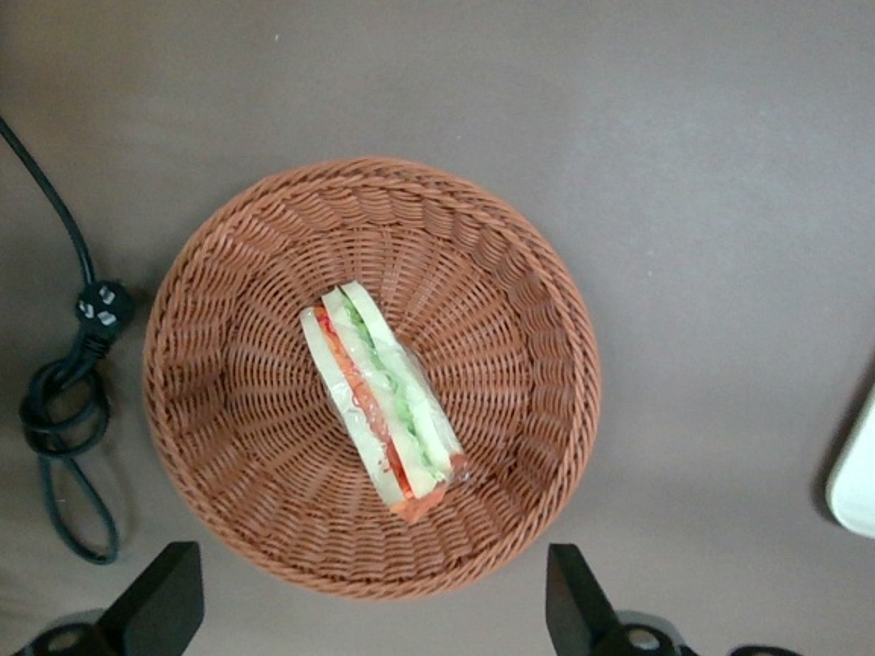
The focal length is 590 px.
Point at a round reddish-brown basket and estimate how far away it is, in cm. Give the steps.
Location: (235, 294)
Opposite edges: (144, 379), (599, 379)
Size in the image = 599 - 144 = 455 px
Physical size ≈ 28.9 cm
Depth = focal length * physical size / size in the image = 590 * 28.9 / 455 = 37.5 cm
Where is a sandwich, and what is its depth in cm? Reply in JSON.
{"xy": [381, 402], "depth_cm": 33.7}
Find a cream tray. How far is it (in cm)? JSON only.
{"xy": [874, 471], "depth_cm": 42.7}
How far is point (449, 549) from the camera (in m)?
0.415
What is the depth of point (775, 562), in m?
0.452
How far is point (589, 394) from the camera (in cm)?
36.6
